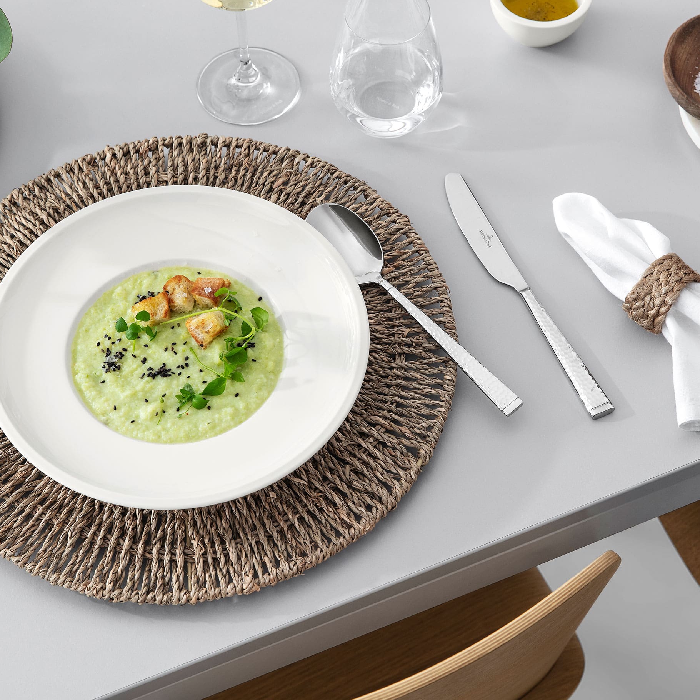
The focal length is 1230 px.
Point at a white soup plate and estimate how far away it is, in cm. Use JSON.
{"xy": [158, 245], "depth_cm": 82.3}
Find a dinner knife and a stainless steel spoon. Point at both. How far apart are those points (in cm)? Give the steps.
Dinner knife: pixel (516, 280), depth: about 84.7 cm
Stainless steel spoon: pixel (372, 272), depth: about 83.0 cm
Difference across the image: about 10.1 cm
Depth difference = 84.7 - 83.0 = 1.7 cm
Straight-line distance = sqrt(difference across the image^2 + depth difference^2) = sqrt(10.1^2 + 1.7^2) = 10.2 cm
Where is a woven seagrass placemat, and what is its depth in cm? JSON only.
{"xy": [174, 535], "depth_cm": 74.9}
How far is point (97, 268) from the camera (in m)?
0.812
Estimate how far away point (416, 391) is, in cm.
79.8
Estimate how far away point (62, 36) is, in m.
0.977
